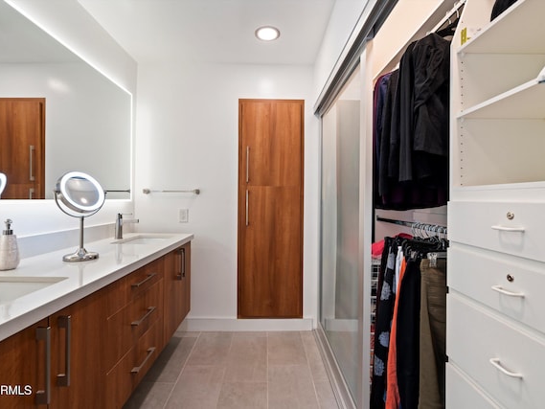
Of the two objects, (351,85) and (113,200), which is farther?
(113,200)

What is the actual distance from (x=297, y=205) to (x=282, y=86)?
116cm

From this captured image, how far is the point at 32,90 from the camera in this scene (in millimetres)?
1524

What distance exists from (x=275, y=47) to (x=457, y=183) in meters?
2.06

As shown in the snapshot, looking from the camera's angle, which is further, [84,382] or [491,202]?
[84,382]

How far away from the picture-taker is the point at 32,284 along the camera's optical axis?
111 cm

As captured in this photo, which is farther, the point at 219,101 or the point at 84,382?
the point at 219,101

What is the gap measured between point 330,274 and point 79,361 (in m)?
1.68

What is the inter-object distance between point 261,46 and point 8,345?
245cm

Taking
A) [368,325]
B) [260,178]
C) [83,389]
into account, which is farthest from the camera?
[260,178]

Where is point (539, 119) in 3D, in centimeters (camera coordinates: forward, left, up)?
(83, -79, 25)

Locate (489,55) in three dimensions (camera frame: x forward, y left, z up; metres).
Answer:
(0.84, -0.65, 0.44)

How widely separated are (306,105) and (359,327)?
79.7 inches

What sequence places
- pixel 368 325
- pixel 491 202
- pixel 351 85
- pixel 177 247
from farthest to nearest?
pixel 177 247, pixel 351 85, pixel 368 325, pixel 491 202

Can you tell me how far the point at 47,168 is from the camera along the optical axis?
163 centimetres

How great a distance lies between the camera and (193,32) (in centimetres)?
216

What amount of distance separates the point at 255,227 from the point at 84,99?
1.66 m

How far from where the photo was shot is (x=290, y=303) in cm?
267

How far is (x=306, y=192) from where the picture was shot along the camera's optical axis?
106 inches

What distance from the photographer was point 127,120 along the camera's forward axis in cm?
252

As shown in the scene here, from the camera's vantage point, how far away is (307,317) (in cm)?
268

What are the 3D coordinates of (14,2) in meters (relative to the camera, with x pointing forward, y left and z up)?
(1.41, 1.32, 1.04)

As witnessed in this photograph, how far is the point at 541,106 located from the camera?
0.76 meters
